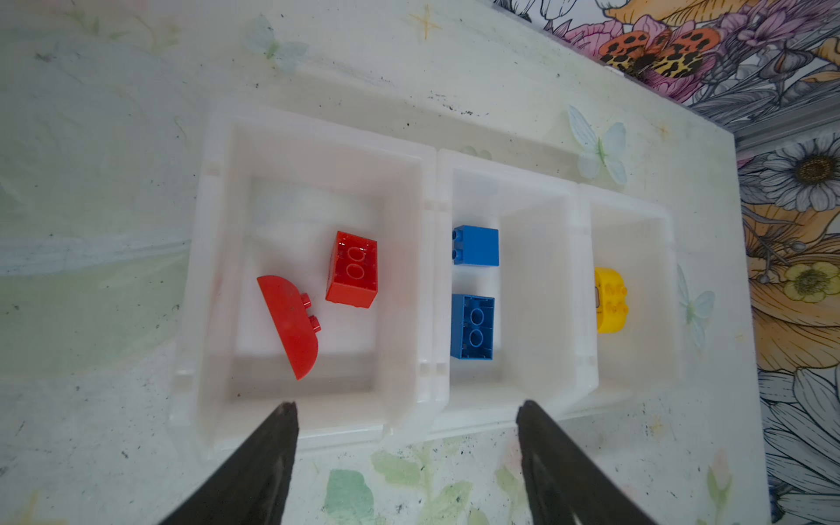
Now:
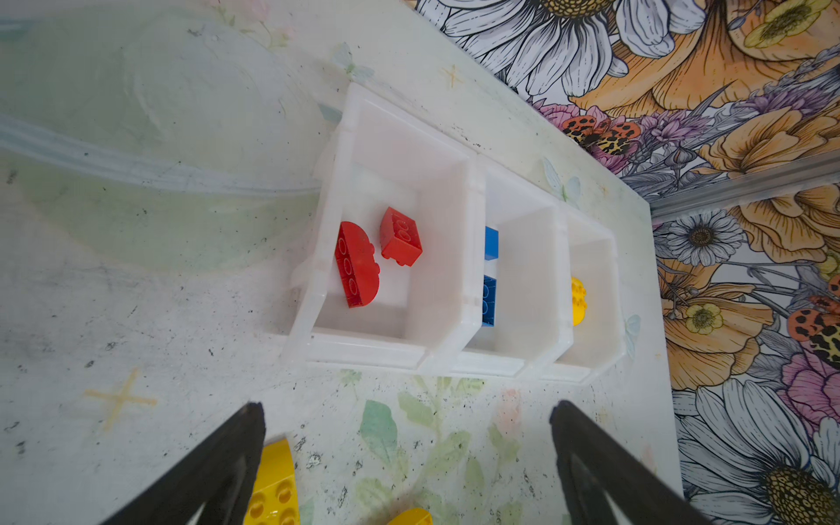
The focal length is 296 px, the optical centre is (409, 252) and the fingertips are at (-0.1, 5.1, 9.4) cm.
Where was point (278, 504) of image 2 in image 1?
out of view
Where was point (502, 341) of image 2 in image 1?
[508, 369]
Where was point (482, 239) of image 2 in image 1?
[447, 276]
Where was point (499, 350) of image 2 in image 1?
[505, 381]
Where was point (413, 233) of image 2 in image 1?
[370, 263]
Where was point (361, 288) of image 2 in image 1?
[292, 359]
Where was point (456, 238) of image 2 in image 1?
[412, 275]
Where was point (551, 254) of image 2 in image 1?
[565, 265]
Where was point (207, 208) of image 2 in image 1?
[96, 285]
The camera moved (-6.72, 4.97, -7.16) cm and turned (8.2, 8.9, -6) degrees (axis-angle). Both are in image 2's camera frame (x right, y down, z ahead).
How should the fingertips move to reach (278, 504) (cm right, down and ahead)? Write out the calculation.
Match in image 1: out of view, so can't triangulate
Estimated depth ≈ 18.7 cm
Right of the camera ≈ -8.3 cm
Down from the camera ≈ 14.9 cm
From the fingertips = (right, down, depth) - fingertips = (-8.3, 14.9, 18.7) - (-0.1, 5.1, 9.4) = (-8.2, 9.8, 9.3) cm
Between the fingers? no
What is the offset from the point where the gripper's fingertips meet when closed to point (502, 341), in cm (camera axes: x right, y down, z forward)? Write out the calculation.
Match in image 1: (508, 369)
Lens distortion: small
Without the rotation = (508, 369) rotated by (-8.2, -8.9, 6) degrees = (449, 424)
Shift in y = 424 - 341 = 83 px
Pixels from centre = 424 - 252 = 172 px
Depth = (focal length × move down - pixels from centre × move ahead) / shift = (296 × 4.97 - 172 × (-7.16)) / 83 = (1471.12 - (-1231.52)) / 83 = 2702.64 / 83 = 32.6 cm
Right of the camera ≈ 10.2 cm
Down from the camera ≈ 9.1 cm
From the fingertips = (right, down, depth) - fingertips = (10.2, 9.1, 32.6) - (-0.1, 5.1, 9.4) = (10.3, 4.0, 23.2) cm
Between the fingers? no
